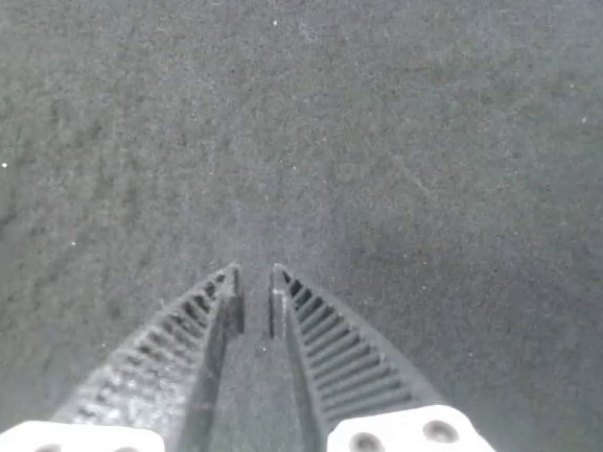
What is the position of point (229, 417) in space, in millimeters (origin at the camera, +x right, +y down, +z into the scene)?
(-24, 64, 160)

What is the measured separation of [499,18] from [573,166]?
0.208 feet

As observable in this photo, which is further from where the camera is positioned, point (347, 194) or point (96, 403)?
point (347, 194)

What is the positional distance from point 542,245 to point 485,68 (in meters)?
0.069

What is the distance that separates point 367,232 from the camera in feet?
0.555

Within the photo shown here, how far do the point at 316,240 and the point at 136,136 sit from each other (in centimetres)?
8.3

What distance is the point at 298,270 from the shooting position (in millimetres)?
169

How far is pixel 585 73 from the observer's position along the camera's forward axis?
0.574ft

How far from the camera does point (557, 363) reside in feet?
0.506

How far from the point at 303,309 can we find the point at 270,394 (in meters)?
0.057

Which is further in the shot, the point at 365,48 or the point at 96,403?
the point at 365,48

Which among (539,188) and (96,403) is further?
(539,188)

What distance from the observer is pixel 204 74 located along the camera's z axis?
0.190 metres

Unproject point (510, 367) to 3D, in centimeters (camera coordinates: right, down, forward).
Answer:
(6.7, 4.5, 15.5)

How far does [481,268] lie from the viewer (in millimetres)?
163

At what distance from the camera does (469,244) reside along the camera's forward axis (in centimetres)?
16.5

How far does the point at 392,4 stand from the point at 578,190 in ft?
0.323

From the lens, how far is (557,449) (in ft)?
0.488

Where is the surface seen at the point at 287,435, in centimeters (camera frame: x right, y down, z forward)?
(-0.4, 6.9, 15.7)

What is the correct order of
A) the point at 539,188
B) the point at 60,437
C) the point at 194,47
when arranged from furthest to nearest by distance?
the point at 194,47
the point at 539,188
the point at 60,437

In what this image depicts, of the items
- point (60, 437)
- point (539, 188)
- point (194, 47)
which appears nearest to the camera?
point (60, 437)

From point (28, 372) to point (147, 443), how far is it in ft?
0.411

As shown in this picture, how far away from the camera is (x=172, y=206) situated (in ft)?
0.586
